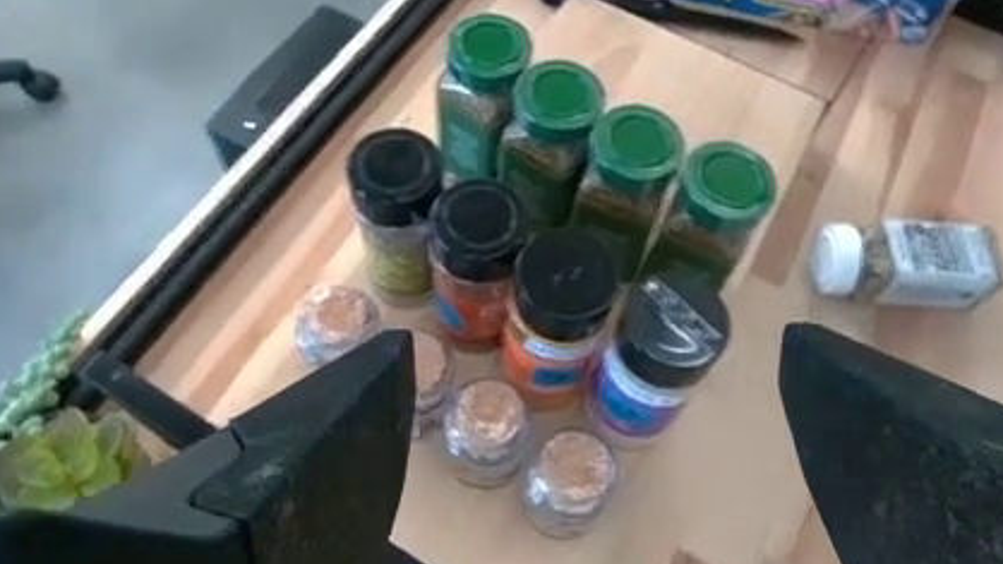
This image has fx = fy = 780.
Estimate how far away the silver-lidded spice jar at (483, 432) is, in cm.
34.2
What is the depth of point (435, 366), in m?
0.353
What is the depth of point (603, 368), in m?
0.349
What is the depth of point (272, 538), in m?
0.062
